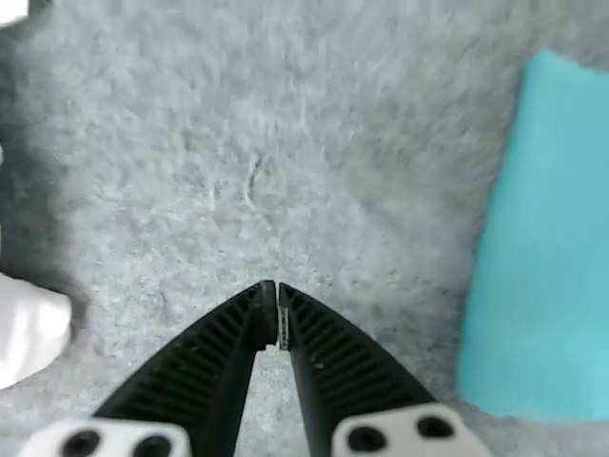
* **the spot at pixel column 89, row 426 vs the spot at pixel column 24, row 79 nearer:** spot at pixel column 89, row 426
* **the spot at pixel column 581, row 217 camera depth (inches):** 7
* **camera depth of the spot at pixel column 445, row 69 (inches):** 6
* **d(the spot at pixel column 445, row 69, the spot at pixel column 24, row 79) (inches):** 6
